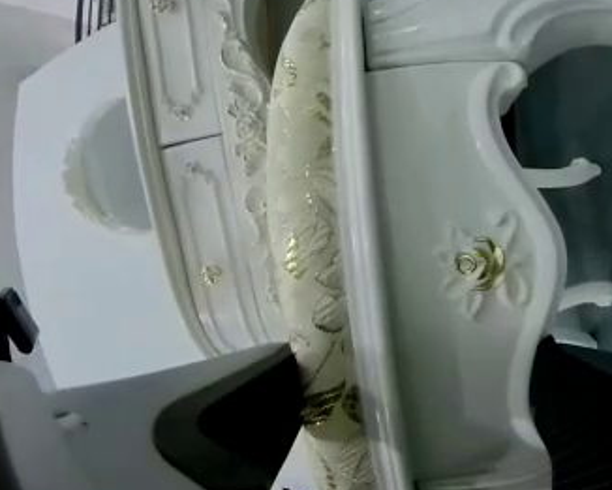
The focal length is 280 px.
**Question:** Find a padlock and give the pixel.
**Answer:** No padlock visible

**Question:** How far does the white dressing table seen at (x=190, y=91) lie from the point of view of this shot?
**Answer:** 0.385m

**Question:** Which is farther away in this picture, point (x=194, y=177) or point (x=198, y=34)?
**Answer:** Point (x=194, y=177)

